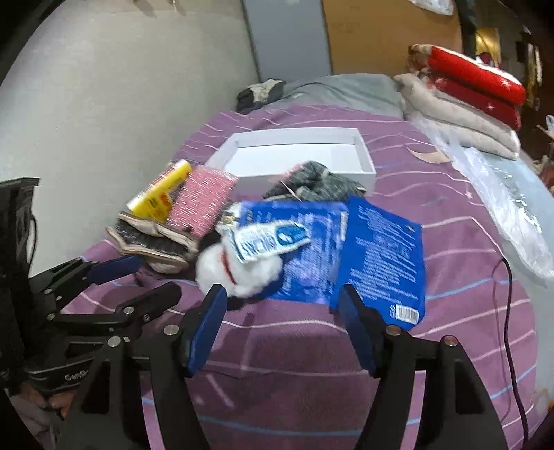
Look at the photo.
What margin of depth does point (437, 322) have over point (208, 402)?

29 mm.

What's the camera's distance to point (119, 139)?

387 mm.

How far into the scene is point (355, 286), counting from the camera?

151 mm.

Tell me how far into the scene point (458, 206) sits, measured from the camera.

202 mm.

